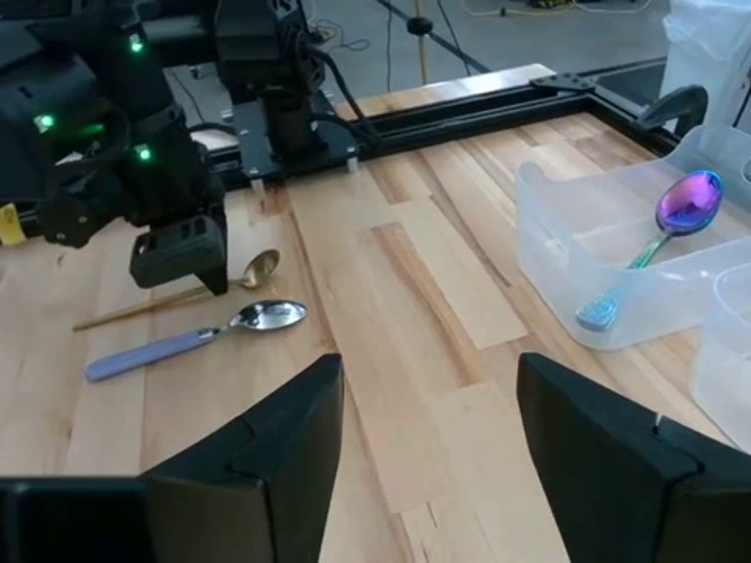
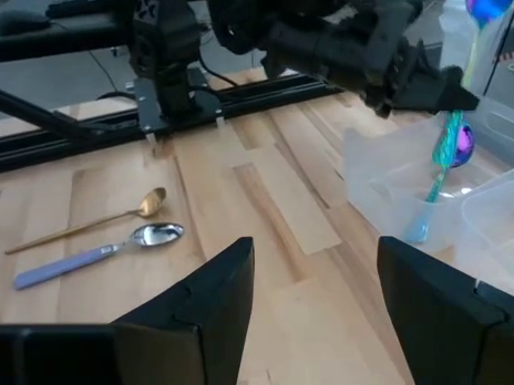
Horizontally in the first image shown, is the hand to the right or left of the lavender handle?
right

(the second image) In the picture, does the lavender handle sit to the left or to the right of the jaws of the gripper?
left

